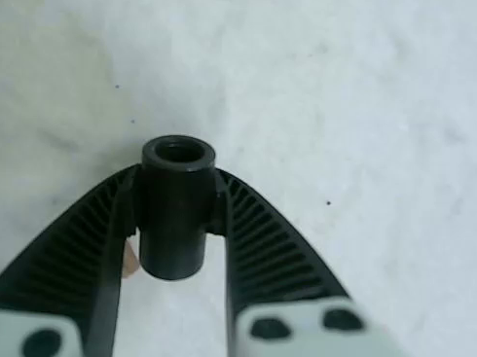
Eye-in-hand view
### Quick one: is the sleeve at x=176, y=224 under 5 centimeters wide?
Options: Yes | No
Yes

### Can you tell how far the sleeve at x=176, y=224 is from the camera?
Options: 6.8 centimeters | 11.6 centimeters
11.6 centimeters

